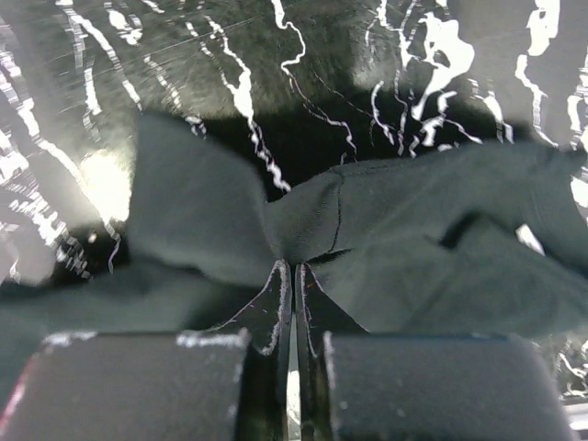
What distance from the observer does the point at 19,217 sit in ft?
0.917

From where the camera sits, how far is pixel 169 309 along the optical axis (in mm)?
265

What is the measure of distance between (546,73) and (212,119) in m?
0.209

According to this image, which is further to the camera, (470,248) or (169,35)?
(470,248)

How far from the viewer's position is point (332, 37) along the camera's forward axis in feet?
0.693

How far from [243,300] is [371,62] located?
186mm

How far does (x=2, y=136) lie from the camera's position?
0.249 metres

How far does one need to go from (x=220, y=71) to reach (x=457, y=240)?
20.1 centimetres

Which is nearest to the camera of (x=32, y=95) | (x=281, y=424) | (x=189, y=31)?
(x=281, y=424)

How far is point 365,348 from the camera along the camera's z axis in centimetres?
3.3

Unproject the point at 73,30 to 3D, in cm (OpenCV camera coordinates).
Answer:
(-13.6, -11.7, 21.5)

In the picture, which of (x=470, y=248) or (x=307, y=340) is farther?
(x=470, y=248)

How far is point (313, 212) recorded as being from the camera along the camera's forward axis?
239mm

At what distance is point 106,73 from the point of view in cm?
22.6

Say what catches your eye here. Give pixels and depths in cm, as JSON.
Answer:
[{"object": "black t-shirt", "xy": [413, 229], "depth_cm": 25.2}]

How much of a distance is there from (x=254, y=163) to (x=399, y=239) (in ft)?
0.381

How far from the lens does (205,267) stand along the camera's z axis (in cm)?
26.7

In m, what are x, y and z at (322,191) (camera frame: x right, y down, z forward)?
(0.016, -0.022, 0.236)
